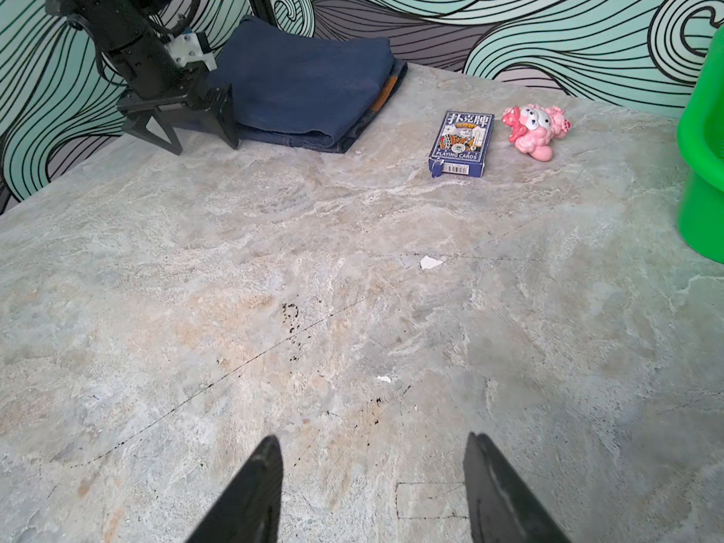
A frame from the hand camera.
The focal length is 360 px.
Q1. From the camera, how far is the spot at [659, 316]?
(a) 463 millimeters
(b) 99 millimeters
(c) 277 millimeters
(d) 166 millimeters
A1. c

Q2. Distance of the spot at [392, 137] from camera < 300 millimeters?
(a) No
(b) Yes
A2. a

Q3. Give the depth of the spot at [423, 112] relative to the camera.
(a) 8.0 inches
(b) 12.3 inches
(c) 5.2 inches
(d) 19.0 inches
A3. d

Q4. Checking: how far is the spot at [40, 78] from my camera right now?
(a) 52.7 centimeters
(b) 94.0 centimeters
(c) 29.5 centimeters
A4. a

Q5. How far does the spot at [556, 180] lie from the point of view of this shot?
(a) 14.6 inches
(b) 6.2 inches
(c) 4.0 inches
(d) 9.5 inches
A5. a

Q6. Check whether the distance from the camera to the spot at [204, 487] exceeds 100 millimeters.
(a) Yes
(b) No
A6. a

